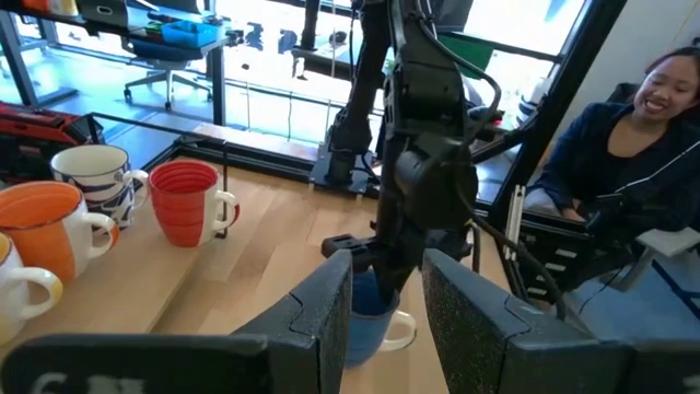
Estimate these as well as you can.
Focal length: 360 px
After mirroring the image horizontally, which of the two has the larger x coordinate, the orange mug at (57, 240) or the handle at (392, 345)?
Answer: The orange mug.
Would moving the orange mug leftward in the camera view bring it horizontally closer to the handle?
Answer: No.
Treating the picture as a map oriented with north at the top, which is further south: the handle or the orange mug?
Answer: The handle.
